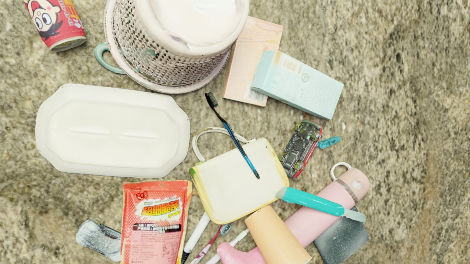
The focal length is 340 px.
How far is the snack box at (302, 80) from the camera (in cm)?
63.5
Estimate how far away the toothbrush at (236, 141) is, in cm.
62.3
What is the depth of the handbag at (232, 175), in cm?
64.3
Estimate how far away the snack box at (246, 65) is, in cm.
63.9
